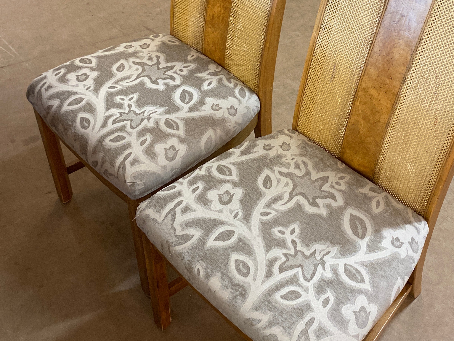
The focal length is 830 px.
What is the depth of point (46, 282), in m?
1.815
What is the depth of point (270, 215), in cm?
145.8
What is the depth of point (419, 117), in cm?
145.5
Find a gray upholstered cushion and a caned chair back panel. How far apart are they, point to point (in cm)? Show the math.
Gray upholstered cushion: pixel (287, 247), depth ≈ 141.0 cm
Caned chair back panel: pixel (413, 23), depth ≈ 141.6 cm
Difference in the image plane ≈ 43.5 cm
Depth difference = 141.6 - 141.0 = 0.6 cm
Straight-line distance = sqrt(difference in the image plane^2 + depth difference^2) = sqrt(43.5^2 + 0.6^2) = 43.5 cm
